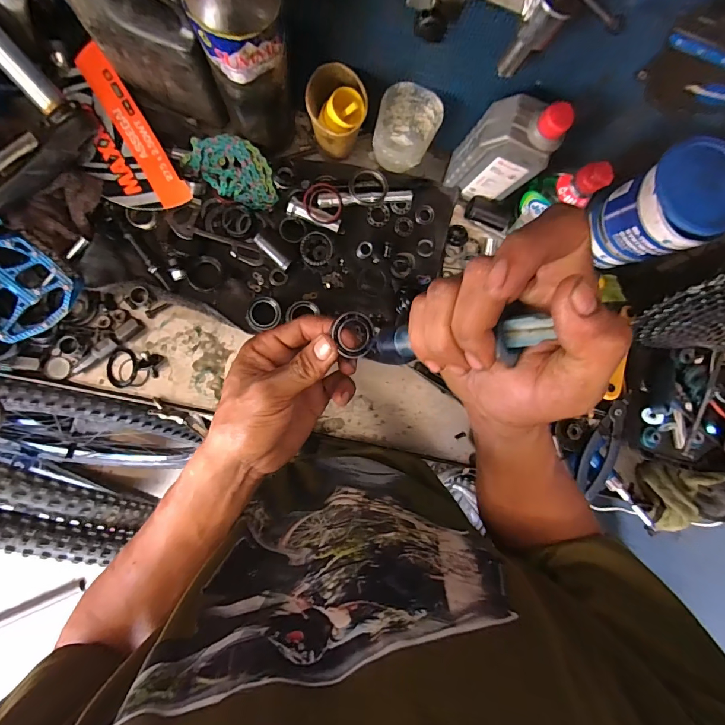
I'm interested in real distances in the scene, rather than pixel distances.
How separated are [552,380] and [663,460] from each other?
541 millimetres

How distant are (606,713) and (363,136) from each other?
58.3cm

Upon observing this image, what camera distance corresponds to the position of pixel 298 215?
50.6 centimetres

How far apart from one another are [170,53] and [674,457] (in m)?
0.790

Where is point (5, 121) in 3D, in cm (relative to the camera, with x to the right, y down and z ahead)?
(-42.3, -28.6, 47.2)

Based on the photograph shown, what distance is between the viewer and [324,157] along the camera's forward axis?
535 millimetres

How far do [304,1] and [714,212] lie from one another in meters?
0.484

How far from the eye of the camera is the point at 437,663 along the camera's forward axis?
0.191 metres

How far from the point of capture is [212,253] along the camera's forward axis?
1.707ft

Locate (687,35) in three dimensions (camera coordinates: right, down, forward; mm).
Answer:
(246, -248, 302)

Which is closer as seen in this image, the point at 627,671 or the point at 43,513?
the point at 627,671

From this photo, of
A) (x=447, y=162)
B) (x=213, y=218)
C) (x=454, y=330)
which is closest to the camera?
(x=454, y=330)

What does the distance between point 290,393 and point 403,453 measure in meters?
0.280

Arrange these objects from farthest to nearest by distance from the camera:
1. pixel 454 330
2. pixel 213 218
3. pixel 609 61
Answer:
pixel 213 218 → pixel 609 61 → pixel 454 330

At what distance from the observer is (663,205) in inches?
16.41

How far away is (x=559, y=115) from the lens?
392 millimetres

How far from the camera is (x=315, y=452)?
47.1 centimetres

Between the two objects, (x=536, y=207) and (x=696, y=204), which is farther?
(x=536, y=207)

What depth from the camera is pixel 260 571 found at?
0.290m

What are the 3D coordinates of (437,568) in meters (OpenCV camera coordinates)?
(0.049, 0.136, 0.263)

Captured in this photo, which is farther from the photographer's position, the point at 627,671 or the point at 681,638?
the point at 681,638

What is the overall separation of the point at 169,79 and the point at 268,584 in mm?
509

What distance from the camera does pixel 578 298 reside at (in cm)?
16.0
